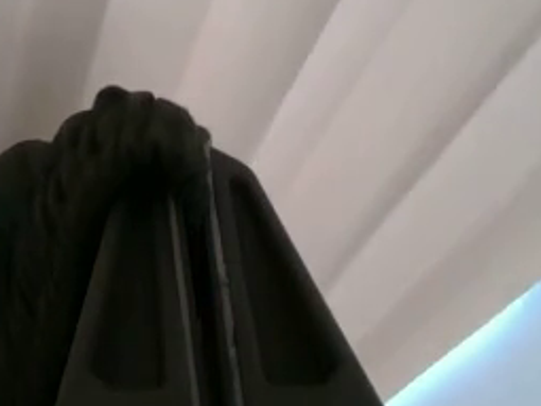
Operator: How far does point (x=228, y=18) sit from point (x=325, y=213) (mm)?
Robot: 290 mm
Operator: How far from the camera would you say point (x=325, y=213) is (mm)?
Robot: 813 mm
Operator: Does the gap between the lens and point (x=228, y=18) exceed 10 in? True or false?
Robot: True
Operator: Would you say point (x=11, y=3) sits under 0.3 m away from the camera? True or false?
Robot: False
